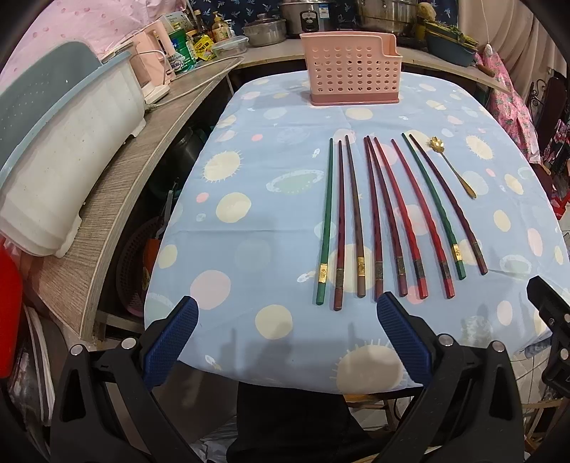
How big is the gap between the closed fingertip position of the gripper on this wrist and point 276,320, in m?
0.081

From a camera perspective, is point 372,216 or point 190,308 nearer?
point 190,308

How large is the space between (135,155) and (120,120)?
0.084m

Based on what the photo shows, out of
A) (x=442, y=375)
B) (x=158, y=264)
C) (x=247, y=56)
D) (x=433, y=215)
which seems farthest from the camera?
(x=247, y=56)

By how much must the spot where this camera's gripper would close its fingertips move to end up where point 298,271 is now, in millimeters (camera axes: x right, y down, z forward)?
(13, 6, 85)

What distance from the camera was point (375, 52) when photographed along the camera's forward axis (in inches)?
10.38

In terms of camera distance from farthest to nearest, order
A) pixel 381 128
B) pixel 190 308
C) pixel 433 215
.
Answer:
pixel 381 128 > pixel 433 215 > pixel 190 308

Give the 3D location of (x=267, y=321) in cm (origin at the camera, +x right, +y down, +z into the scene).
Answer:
(-1.8, 8.6, 19.5)

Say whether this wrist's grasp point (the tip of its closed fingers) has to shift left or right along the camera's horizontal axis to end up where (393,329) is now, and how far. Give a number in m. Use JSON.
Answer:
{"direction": "right", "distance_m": 0.050}

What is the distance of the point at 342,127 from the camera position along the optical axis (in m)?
0.321

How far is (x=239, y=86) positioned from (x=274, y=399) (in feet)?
2.916

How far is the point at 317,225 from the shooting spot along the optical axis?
239 mm

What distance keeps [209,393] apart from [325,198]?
886 millimetres

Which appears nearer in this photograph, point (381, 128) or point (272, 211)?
point (272, 211)

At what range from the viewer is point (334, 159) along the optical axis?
0.287 meters

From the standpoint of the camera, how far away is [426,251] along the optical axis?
0.198m

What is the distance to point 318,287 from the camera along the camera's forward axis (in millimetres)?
201

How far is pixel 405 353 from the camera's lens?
0.233ft

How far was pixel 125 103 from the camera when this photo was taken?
0.876 ft

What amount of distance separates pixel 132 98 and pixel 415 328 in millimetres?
495

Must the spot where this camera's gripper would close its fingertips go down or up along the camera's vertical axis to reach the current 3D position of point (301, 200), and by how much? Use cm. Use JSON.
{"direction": "up", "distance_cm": 7.1}

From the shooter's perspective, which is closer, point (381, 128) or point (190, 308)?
point (190, 308)

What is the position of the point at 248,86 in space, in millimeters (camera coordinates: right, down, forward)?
(-102, -400, 505)

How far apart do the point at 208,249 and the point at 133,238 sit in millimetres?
452

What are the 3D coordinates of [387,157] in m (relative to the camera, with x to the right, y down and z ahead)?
(0.144, -0.103, 0.273)

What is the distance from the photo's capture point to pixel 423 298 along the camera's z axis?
175mm

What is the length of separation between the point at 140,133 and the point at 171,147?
16.5cm
